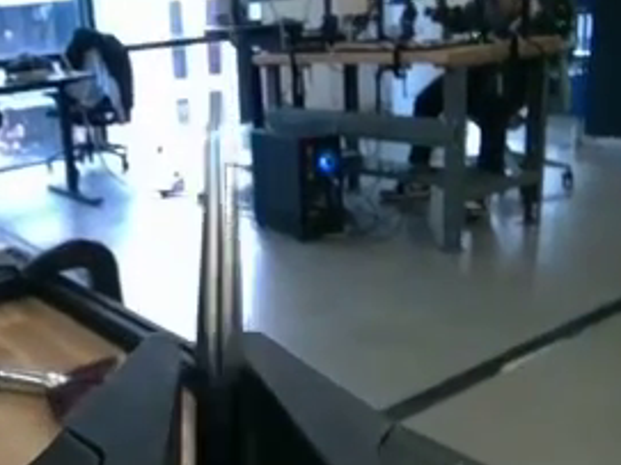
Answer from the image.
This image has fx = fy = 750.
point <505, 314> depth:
2.69 m
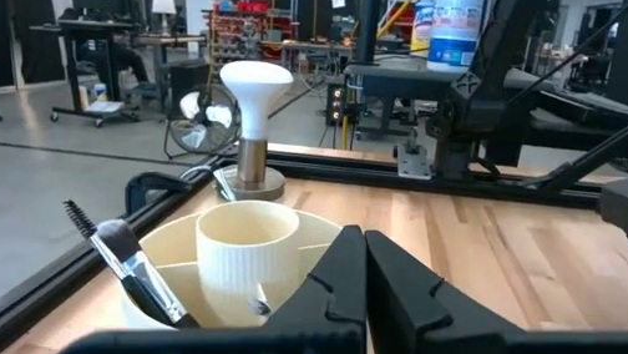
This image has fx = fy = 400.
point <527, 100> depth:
0.85 m
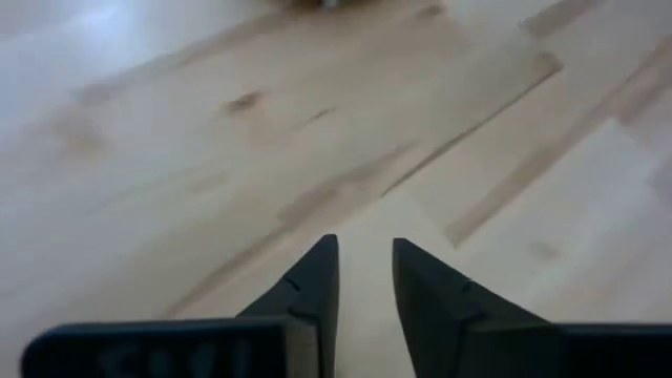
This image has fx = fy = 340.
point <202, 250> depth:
0.15 m
